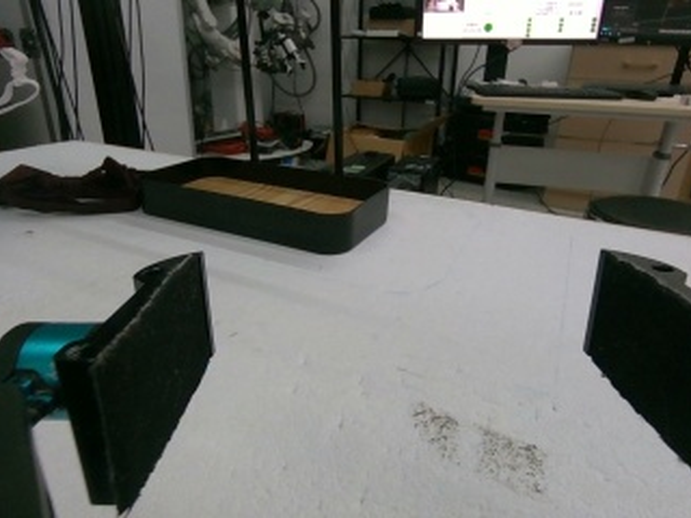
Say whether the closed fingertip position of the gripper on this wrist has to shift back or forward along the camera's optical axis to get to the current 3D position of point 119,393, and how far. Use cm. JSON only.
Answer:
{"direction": "back", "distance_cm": 4.7}

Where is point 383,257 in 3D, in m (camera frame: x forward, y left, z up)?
(0.322, -0.026, 0.001)

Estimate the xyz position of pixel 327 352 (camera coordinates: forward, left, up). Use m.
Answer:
(0.223, 0.009, -0.044)

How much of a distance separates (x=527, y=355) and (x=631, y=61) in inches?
93.62

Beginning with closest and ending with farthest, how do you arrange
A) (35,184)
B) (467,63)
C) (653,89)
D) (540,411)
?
(540,411) → (35,184) → (653,89) → (467,63)

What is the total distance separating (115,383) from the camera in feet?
0.212

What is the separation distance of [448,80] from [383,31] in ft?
1.717

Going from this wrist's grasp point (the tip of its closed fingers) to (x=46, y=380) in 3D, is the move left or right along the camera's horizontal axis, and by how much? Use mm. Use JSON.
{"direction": "left", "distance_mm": 53}

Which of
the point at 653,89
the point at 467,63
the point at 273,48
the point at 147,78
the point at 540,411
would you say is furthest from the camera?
the point at 467,63

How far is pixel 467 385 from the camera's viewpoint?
0.203 meters

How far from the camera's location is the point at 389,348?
226 mm

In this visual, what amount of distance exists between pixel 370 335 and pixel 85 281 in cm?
17.7

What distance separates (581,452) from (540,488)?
2.6 centimetres

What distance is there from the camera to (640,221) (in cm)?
106.5

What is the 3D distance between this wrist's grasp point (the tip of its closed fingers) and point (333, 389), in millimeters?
100

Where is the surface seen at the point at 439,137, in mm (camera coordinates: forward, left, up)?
(2864, -575, 747)

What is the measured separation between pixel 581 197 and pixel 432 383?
2661mm

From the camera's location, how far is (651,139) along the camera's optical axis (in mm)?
2182

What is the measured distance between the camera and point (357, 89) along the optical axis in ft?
9.590

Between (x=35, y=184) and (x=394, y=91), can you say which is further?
(x=394, y=91)

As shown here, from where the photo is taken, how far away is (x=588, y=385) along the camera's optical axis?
204mm

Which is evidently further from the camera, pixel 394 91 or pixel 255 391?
pixel 394 91

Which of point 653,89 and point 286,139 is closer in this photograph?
point 653,89

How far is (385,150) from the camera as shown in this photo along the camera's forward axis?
2.524 m

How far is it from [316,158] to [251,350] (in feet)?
8.928

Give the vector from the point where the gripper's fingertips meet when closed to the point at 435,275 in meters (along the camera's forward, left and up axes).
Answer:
(0.186, -0.047, -0.004)

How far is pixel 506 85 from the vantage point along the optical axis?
1.469 m
